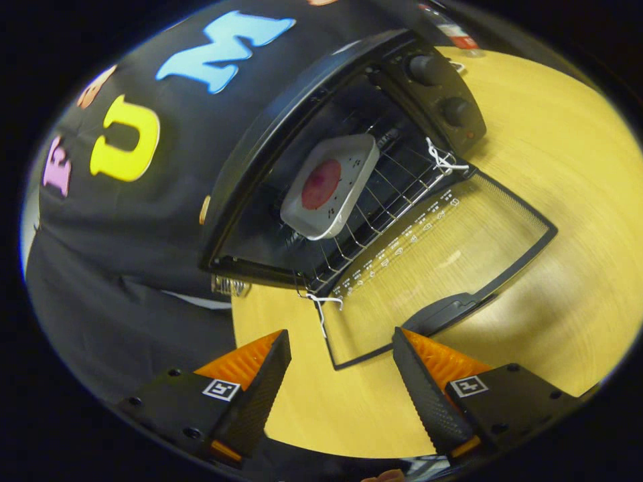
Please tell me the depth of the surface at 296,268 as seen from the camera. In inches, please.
Its depth is about 11.7 in.

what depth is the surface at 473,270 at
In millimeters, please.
Approximately 154 mm.

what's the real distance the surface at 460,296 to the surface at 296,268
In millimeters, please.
Close to 211 mm.

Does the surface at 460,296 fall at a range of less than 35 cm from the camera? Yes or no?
yes

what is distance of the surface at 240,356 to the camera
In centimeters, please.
10.0 cm or so.

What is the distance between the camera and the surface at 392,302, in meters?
I'd estimate 0.207 m.

